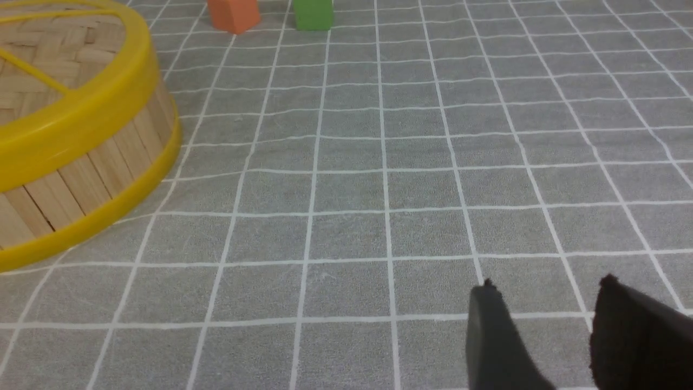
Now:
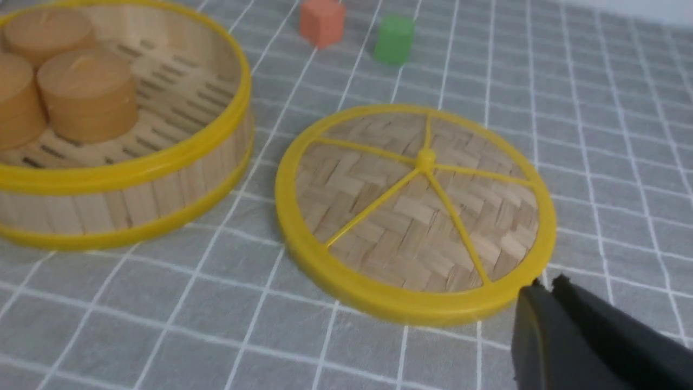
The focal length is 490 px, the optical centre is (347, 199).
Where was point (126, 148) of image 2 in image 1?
hidden
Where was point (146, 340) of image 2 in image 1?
[88, 345]
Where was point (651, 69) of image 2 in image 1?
out of view
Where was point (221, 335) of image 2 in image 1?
[176, 319]
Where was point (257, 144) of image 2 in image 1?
[187, 130]
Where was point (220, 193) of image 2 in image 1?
[152, 181]
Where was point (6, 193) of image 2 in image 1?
out of view
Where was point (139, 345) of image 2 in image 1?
[80, 352]
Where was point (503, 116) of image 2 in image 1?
[441, 51]
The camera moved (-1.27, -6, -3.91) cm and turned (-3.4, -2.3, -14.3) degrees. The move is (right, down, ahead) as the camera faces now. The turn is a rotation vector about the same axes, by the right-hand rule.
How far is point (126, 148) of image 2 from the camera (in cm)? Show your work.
In image 1: hidden, so can't triangulate
Estimated depth ≈ 38.1 cm
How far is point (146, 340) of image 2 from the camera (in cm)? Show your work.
In image 1: (88, 345)
Lens distortion: small
Without the rotation = (88, 345) rotated by (3.4, 2.3, 14.3) degrees = (92, 248)
Parallax in y = 248 − 340 = -92 px
Pixels from centre = 248 − 199 = 49 px
Depth = (focal length × move down − pixels from centre × move ahead) / parallax = (490 × (-6) − 49 × (-3.91)) / (-92) = (-2940 − (-191.59)) / (-92) = -2748.41 / (-92) = 29.9 cm
